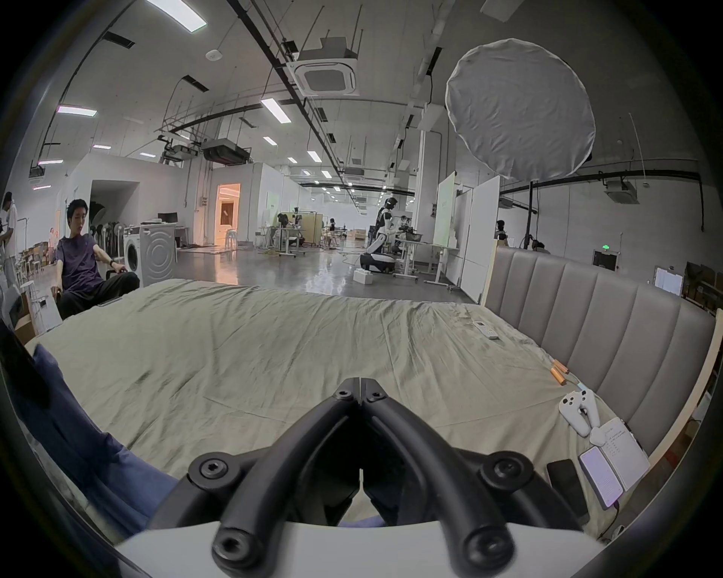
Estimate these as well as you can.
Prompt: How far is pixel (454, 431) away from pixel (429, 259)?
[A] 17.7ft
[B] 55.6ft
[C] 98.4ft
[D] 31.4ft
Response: A

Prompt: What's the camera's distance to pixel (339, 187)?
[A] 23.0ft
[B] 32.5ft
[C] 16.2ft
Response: A

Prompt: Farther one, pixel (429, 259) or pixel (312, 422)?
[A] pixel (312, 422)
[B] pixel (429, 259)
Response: B

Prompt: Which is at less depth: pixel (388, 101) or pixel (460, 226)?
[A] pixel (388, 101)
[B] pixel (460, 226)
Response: B

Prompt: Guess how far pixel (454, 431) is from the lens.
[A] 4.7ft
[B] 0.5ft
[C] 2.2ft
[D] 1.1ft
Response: D

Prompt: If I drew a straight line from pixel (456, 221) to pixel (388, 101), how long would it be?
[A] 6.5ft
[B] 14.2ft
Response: B

